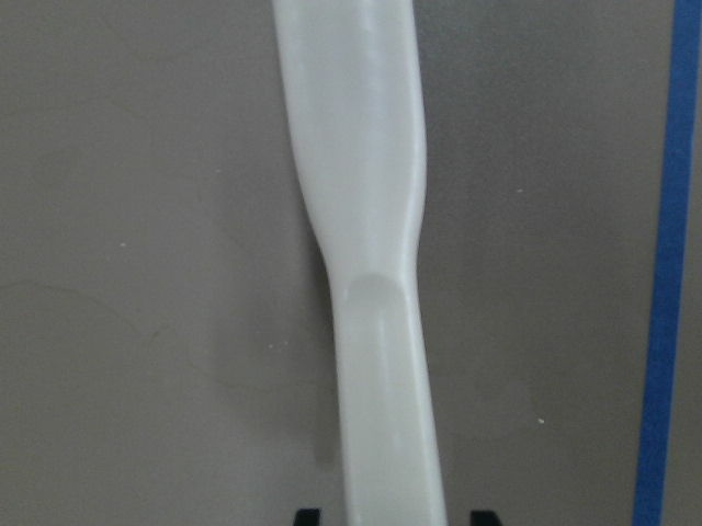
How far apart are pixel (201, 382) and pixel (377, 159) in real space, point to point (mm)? 112
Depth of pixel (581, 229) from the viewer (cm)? 18.7
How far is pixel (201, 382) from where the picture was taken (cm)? 19.9
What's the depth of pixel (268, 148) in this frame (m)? 0.196
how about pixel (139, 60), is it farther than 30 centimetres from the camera nope
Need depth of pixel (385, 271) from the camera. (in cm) 15.6
